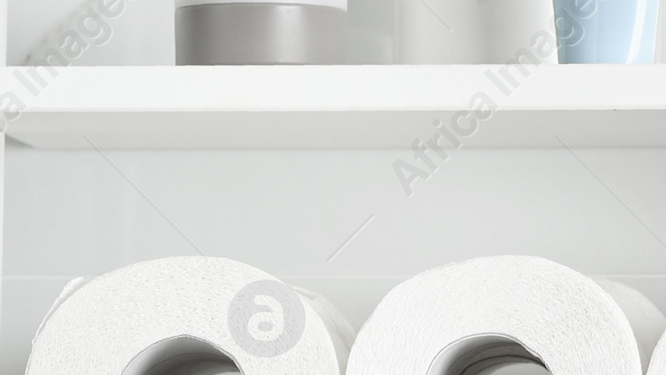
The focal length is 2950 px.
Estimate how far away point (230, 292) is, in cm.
101.6
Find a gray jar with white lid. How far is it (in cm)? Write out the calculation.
Pixel: (258, 16)
Edges: (175, 20), (344, 13)
Size in pixels = sqrt((344 - 175)^2 + (20 - 13)^2) = 169 px
Actual size ≈ 6.1 cm
Distance from the camera = focal length * actual size / size in pixels = 2950 * 6.1 / 169 = 106.5 cm
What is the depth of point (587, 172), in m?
1.17
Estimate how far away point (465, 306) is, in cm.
101.1
